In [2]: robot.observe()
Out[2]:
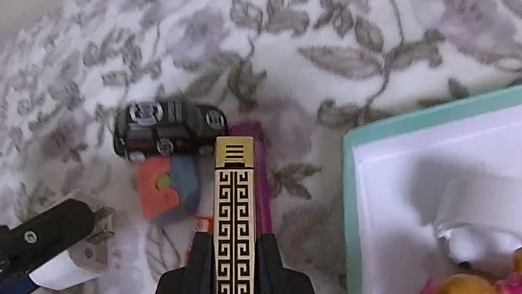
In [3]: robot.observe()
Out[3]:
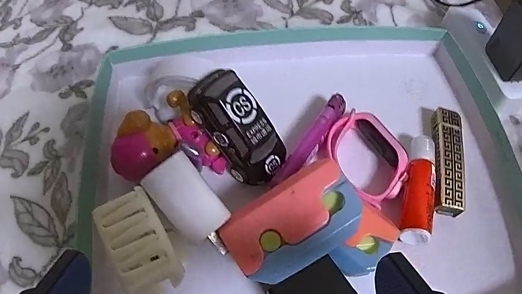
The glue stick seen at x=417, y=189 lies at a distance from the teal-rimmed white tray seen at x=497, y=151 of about 9.5 cm.
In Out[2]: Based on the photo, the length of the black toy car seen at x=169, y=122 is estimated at 7.1 cm.
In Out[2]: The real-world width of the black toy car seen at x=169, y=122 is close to 3.5 cm.
